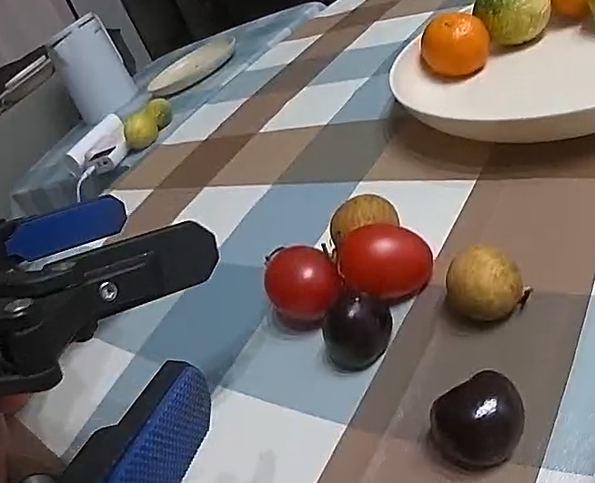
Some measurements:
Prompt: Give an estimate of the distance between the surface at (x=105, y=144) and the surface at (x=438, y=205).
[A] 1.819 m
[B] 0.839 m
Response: [B] 0.839 m

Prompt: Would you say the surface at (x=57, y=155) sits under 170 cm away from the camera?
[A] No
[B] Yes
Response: [B] Yes

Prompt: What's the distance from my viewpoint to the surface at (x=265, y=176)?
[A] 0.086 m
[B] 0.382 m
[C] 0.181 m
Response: [B] 0.382 m

